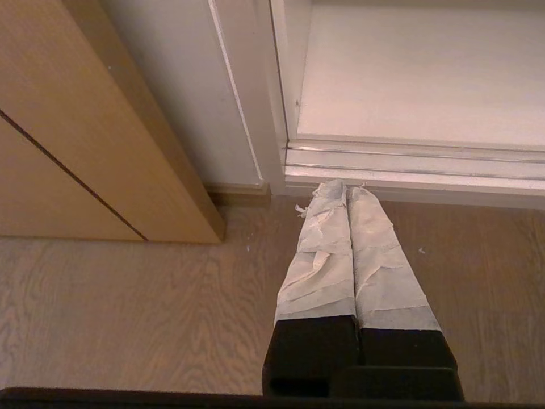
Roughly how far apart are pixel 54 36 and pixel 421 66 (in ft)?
2.549

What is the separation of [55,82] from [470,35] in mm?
928

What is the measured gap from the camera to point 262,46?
47.6cm

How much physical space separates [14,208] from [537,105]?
1069 mm

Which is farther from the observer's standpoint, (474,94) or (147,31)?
(474,94)

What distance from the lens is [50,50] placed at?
1.114 feet

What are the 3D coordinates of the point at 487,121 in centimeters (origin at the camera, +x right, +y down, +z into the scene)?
(47.5, -18.3, 75.9)

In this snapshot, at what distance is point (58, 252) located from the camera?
0.812 m

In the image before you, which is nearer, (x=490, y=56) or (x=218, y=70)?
(x=218, y=70)

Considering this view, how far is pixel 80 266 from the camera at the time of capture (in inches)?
31.17

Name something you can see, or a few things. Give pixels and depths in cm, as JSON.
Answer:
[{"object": "wooden cabinet", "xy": [58, 124], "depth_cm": 43.7}]

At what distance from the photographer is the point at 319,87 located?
0.849m

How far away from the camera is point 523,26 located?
34.74 inches

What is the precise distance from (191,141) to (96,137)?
20.2cm

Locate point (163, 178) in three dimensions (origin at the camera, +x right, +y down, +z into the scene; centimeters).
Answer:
(-14.8, -3.6, 52.5)

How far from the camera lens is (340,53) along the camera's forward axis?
0.895 meters

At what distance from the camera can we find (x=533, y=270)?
0.678 metres
